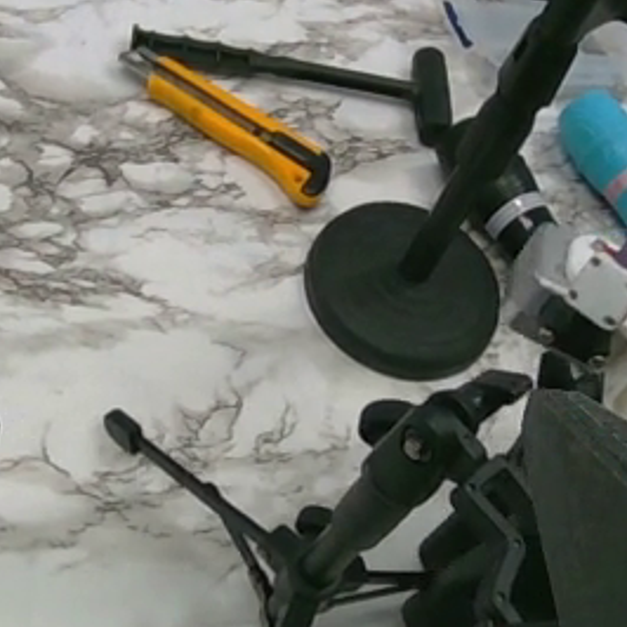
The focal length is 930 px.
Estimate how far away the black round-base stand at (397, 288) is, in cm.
49.8
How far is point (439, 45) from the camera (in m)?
0.64
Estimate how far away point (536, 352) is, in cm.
51.3
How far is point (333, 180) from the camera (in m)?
0.55
